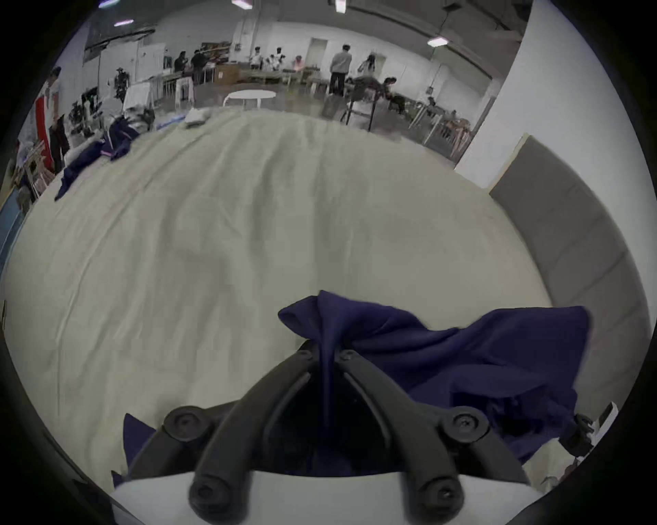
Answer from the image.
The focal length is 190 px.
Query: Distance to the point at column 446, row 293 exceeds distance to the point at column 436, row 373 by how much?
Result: The difference in camera distance, the point at column 446, row 293 minus the point at column 436, row 373, is 93 millimetres.
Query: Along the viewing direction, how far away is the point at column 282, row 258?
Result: The camera sees the point at column 282, row 258 at a depth of 203 millimetres.
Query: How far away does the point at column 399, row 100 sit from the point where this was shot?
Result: The point at column 399, row 100 lies at roughly 4564 millimetres from the camera.
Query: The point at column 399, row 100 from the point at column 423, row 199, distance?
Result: Measured point to point, the point at column 399, row 100 and the point at column 423, row 199 are 6953 millimetres apart.
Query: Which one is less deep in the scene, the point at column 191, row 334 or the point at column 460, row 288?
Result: Between the point at column 191, row 334 and the point at column 460, row 288, the one closer to the camera is the point at column 191, row 334.
